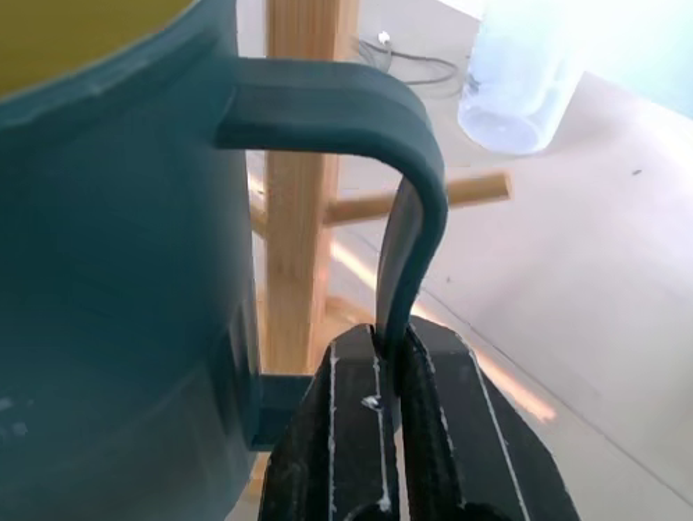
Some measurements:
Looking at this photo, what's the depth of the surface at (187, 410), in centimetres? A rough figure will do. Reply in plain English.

From the lens, the surface at (187, 410) is about 8 cm away.

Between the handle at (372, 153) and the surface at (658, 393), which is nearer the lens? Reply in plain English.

Between the surface at (658, 393) and the handle at (372, 153), the one that comes first in depth is the handle at (372, 153).

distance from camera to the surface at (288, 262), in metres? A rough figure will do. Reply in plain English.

From the lens, the surface at (288, 262) is about 0.18 m away.

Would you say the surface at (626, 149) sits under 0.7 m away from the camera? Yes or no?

Yes

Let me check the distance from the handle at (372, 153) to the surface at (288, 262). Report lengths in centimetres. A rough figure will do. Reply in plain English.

The actual distance between the handle at (372, 153) and the surface at (288, 262) is close to 12 cm.

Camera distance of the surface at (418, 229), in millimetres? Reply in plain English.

The surface at (418, 229) is at a depth of 74 mm.

